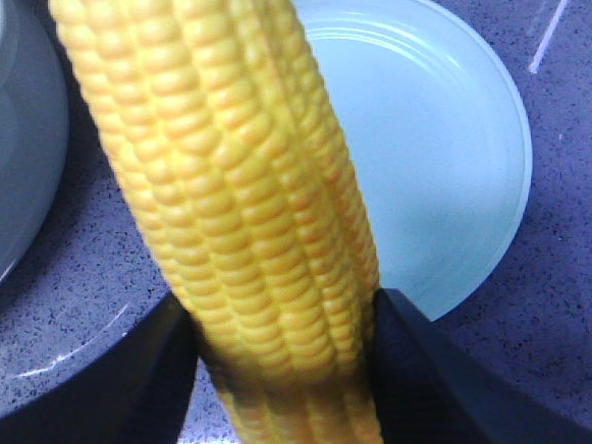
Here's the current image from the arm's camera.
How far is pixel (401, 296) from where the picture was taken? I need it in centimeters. 11.4 cm
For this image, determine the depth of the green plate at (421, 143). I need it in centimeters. 26.2 cm
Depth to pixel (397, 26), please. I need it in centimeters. 26.9 cm
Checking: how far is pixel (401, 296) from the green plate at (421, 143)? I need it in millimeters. 165 mm
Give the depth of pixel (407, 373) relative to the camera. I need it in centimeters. 9.5 cm
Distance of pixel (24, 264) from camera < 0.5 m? yep
